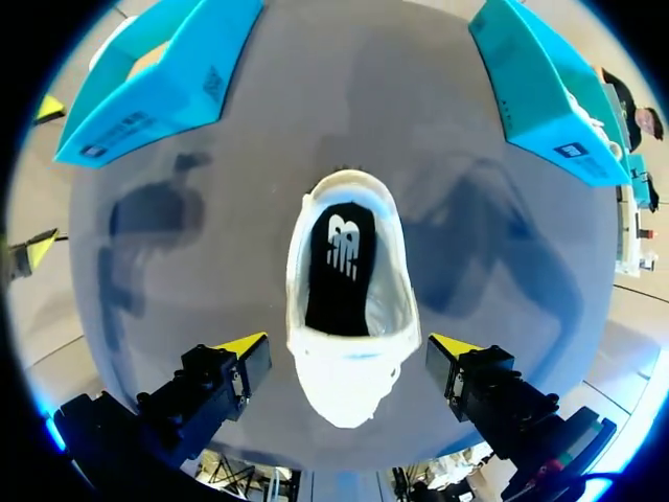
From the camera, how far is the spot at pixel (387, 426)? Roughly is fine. 28cm
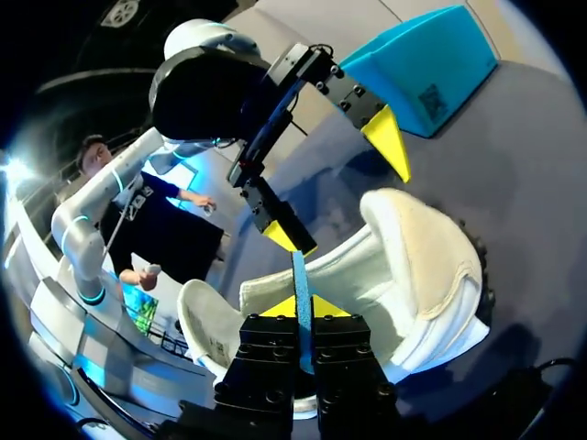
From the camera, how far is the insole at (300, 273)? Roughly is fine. 11cm
